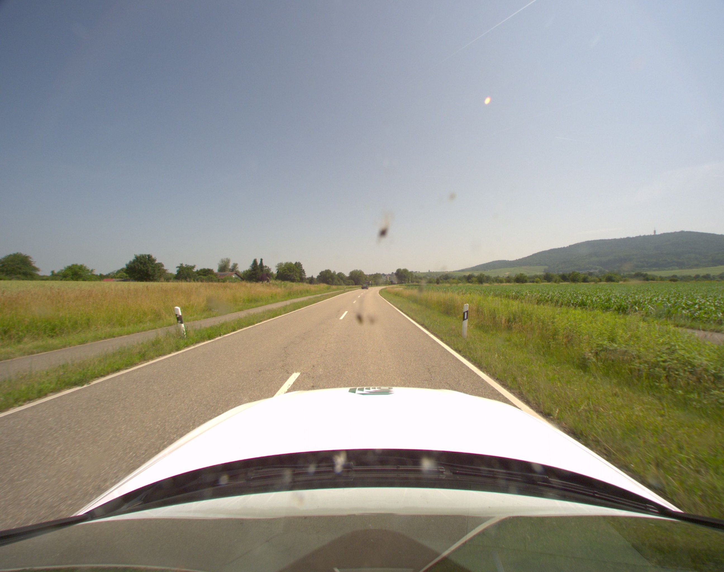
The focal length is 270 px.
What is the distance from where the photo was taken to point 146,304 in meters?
13.2

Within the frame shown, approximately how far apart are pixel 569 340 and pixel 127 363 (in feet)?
31.2

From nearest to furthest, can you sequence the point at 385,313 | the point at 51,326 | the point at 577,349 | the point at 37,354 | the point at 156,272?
1. the point at 577,349
2. the point at 37,354
3. the point at 51,326
4. the point at 385,313
5. the point at 156,272

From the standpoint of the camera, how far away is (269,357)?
585 centimetres

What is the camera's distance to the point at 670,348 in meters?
4.86

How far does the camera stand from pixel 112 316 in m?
11.5

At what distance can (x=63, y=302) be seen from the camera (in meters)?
9.79

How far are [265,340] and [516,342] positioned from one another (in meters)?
6.89

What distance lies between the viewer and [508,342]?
7065mm

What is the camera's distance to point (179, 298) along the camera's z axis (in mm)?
16129

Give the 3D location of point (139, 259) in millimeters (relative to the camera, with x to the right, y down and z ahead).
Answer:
(-59729, -6368, 71219)

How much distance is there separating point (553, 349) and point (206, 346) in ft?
27.3

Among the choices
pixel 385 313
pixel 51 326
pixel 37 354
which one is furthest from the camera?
pixel 385 313

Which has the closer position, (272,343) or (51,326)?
(272,343)

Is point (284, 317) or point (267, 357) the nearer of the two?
point (267, 357)

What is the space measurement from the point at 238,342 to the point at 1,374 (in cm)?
440

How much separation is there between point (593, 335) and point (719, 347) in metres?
1.85

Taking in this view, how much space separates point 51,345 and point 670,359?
1433 cm

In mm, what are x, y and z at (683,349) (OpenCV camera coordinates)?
(5190, 1049, 4445)

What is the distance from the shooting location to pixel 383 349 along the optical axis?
6473 mm

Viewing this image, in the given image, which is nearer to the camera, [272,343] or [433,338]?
[272,343]

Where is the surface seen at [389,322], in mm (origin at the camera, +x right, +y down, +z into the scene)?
(908, 1554, 11099)

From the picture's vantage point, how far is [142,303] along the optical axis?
12.7m
